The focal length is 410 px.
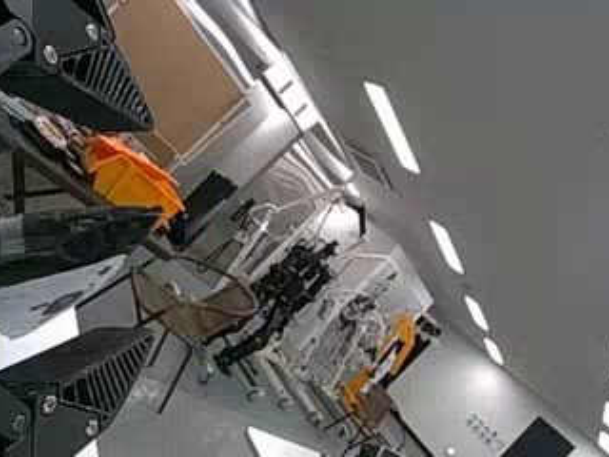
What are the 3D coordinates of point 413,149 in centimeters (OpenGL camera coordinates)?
(114.4, 83.0, -434.7)

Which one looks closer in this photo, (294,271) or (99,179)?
(99,179)

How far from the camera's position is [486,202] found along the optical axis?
3977 mm

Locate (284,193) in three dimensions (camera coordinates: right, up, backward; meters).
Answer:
(-0.292, 0.509, -5.974)

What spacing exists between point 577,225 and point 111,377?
11.942 ft

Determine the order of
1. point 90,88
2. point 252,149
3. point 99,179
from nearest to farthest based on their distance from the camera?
1. point 90,88
2. point 99,179
3. point 252,149

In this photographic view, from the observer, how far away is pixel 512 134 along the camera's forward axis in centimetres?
291.2

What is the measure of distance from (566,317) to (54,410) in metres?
5.299

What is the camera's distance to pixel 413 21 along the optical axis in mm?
2846

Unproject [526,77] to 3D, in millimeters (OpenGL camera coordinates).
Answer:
(1306, 894, -2437)

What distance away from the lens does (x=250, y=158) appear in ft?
18.675

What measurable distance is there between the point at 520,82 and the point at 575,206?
1074 mm

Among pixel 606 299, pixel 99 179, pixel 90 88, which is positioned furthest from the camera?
pixel 606 299

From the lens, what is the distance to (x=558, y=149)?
267.5 centimetres

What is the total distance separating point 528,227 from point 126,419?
346.4 cm

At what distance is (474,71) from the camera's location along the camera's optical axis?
2737 millimetres

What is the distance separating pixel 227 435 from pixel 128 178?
1.785 meters

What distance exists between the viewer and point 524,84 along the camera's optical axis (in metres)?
2.485

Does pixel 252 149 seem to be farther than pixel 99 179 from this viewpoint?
Yes

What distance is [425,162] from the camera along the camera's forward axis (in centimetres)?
438.9

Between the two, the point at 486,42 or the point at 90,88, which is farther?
the point at 486,42

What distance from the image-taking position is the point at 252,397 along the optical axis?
3.287 m

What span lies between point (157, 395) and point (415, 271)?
591.4 centimetres
